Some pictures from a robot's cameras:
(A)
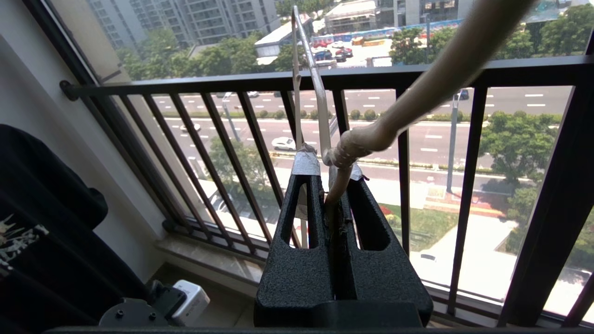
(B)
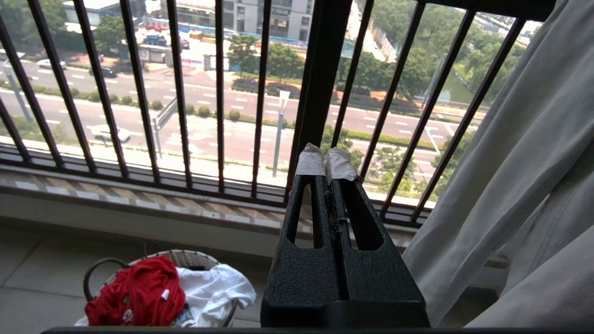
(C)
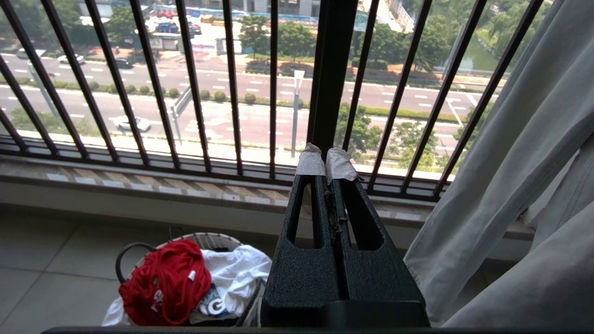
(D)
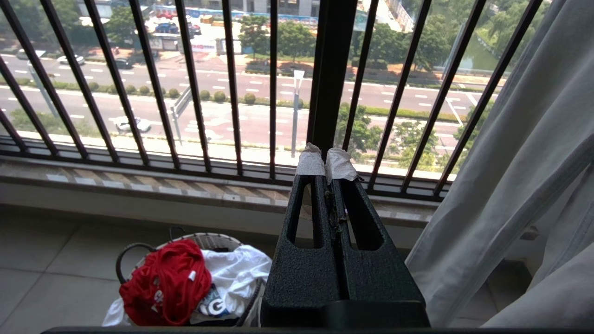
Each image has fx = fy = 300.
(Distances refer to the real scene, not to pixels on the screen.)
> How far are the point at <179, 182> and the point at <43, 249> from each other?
69.3cm.
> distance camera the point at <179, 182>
130.1cm.
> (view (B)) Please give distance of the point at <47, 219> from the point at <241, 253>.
93.5cm.
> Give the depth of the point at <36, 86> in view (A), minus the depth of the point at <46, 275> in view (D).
-29.9cm.
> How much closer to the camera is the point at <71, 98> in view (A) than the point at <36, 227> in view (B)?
35.8cm.
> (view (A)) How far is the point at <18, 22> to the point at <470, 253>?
144.3cm.
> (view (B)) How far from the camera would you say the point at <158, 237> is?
135.0cm.
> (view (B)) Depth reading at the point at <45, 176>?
127.7cm.
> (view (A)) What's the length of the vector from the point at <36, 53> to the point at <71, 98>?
15.4cm.
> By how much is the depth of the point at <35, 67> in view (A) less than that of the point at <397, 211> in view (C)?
27.5cm.
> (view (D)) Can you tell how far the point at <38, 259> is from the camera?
129.2cm.
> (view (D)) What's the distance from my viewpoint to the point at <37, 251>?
131.6cm.
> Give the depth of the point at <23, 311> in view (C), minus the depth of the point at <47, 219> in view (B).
-23.9cm.
